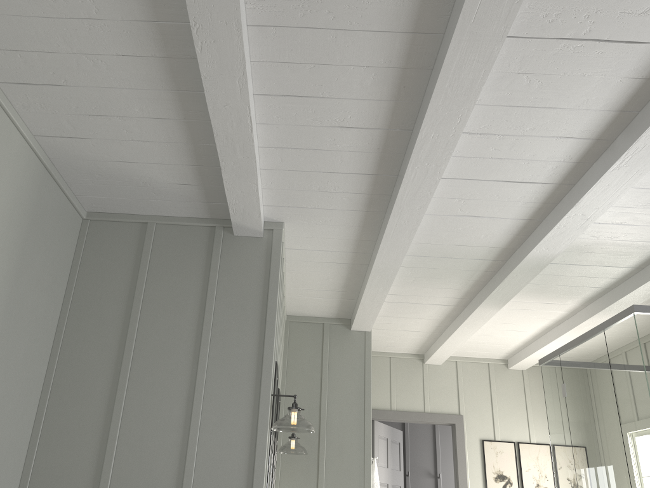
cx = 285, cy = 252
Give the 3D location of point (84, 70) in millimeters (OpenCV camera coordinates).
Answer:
(-787, -715, 2199)

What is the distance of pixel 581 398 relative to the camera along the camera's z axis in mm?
3445

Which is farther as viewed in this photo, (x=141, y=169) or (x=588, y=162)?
(x=141, y=169)

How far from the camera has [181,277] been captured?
10.3 ft

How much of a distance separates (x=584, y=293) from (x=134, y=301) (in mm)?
3082

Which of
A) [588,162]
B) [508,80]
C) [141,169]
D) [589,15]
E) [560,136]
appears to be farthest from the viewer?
[141,169]

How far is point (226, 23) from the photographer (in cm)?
181

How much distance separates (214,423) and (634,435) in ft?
7.09

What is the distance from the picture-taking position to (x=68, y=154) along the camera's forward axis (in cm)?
276

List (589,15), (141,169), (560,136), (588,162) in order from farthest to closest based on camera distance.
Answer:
(141,169) > (588,162) > (560,136) > (589,15)

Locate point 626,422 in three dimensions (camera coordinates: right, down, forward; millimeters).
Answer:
(1801, 899, 2970)

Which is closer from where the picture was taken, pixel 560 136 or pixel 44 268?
pixel 560 136

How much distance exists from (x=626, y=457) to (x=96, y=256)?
121 inches

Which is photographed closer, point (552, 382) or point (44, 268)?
point (44, 268)

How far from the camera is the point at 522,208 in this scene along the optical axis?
2955 millimetres

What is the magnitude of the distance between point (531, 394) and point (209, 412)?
4.01 meters

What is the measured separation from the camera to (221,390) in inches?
114

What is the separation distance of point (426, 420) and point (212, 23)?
15.3 ft

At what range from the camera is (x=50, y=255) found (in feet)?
9.54

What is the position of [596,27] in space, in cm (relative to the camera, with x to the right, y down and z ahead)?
(103, -74, 185)

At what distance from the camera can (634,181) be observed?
8.16 ft

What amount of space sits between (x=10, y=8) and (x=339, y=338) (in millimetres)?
3573

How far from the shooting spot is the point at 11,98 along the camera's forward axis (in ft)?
7.83
